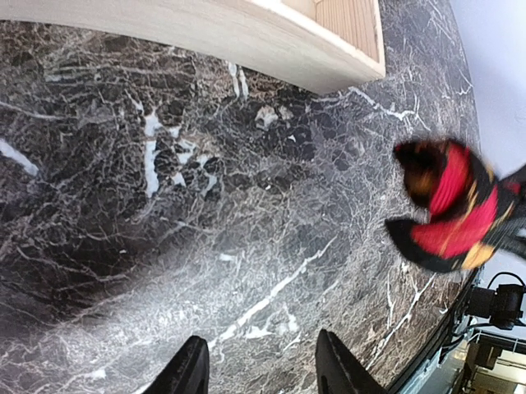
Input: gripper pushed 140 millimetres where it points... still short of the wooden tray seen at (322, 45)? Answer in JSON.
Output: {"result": false}
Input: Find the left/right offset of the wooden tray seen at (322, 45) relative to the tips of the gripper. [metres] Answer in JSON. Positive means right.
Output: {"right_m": 0.028}
